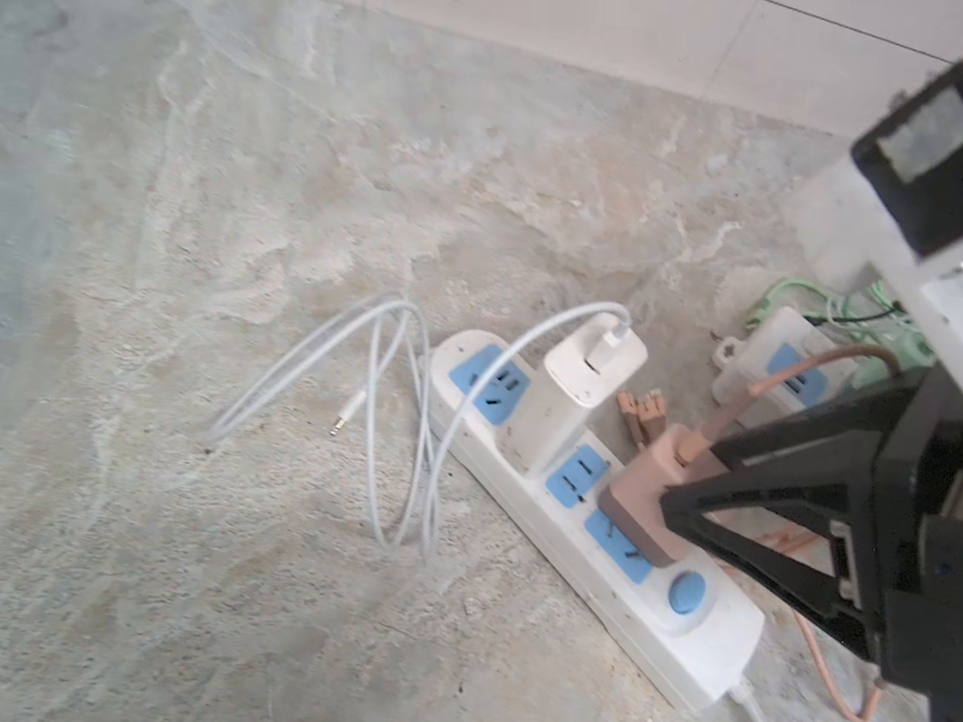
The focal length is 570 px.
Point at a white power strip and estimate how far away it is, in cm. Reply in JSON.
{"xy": [679, 616], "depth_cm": 24.8}
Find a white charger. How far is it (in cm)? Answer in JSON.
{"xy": [588, 366], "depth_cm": 21.8}
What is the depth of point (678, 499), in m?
0.22
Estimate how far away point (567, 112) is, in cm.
46.5
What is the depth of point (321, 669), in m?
0.23
